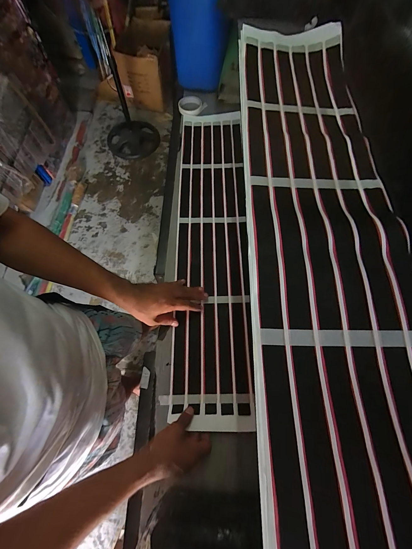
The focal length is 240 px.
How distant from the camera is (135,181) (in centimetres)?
203.8

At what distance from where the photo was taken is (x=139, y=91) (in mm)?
2058

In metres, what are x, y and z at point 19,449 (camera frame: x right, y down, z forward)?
(-0.207, 0.194, 0.270)

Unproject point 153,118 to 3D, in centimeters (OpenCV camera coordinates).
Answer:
(-49.4, -145.8, 226.6)

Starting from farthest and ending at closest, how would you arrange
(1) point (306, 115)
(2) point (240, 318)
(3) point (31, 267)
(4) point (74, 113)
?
(4) point (74, 113)
(2) point (240, 318)
(1) point (306, 115)
(3) point (31, 267)

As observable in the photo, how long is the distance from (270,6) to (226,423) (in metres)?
1.004

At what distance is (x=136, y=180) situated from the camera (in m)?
2.036

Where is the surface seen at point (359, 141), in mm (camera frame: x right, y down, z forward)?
(284, -246, 451)

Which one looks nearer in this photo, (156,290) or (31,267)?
(31,267)

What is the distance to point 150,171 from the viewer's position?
1963mm

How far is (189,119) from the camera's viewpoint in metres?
0.905

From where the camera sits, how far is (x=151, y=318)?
0.527 meters

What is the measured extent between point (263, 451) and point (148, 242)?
1.505 meters

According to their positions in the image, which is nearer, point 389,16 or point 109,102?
point 389,16

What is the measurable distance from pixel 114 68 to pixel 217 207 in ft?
6.031

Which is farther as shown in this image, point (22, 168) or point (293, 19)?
point (22, 168)

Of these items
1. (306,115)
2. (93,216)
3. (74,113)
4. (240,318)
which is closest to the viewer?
(306,115)

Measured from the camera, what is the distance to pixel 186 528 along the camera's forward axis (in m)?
0.360

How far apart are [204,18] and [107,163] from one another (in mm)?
1402

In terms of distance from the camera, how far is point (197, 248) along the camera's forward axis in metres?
0.716

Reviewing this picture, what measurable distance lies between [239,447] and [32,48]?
2418 mm

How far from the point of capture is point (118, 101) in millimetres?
2246

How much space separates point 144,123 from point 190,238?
6.052ft
